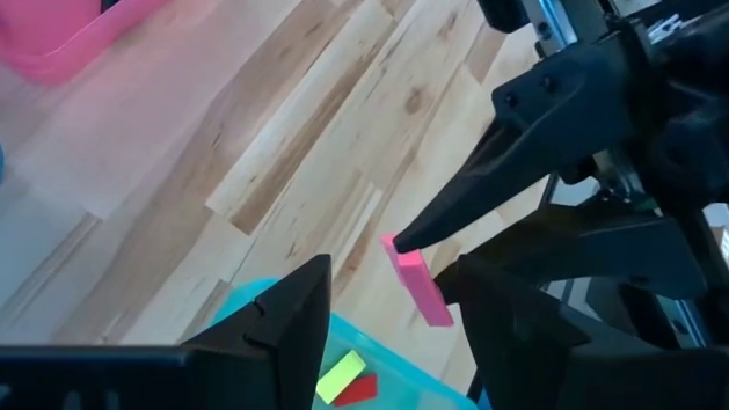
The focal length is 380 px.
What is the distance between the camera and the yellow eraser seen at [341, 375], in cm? Around 33.7cm
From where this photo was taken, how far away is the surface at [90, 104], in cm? Around 25.7cm
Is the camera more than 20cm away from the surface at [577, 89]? No
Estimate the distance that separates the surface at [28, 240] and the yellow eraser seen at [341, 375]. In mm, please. Around 254mm
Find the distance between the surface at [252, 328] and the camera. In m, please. Around 0.063m
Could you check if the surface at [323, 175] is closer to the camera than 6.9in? No
